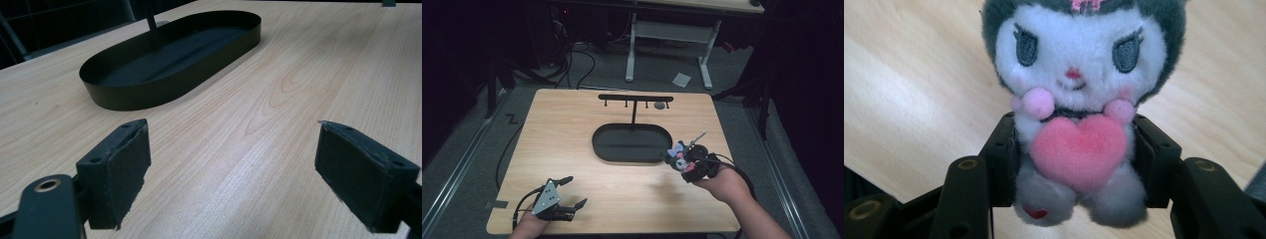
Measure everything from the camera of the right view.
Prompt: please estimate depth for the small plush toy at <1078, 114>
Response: About 76 mm.

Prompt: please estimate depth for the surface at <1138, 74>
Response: About 67 mm.

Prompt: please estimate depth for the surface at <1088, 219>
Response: About 219 mm.

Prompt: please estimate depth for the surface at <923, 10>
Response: About 190 mm.

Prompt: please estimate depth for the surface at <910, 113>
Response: About 194 mm.

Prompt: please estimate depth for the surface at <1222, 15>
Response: About 222 mm.

